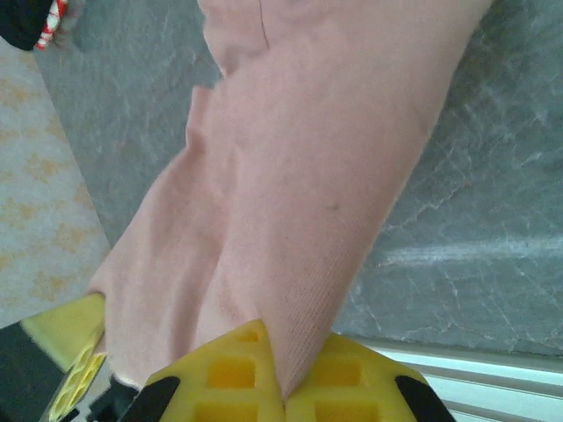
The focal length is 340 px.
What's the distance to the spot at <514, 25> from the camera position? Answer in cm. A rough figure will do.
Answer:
17 centimetres
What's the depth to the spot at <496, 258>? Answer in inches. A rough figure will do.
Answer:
8 inches
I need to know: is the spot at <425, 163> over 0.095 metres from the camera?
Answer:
yep
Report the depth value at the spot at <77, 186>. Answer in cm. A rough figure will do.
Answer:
68 centimetres
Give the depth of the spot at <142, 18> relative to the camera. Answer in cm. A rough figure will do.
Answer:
36 centimetres
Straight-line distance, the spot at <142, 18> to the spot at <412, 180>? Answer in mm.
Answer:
326 millimetres
